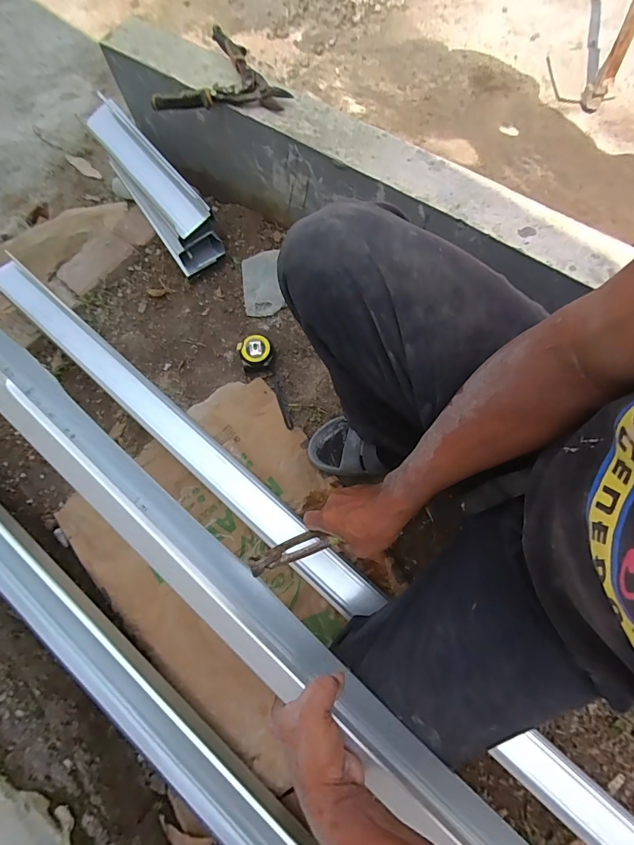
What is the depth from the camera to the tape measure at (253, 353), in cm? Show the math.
Edge pixels: (237, 351), (273, 351)
Actual size across the view: about 7.3 cm
Size in pixels = 273 - 237 = 36 px
Focal length: about 400 px
Depth = focal length * actual size / size in pixels = 400 * 7.3 / 36 = 81.1 cm
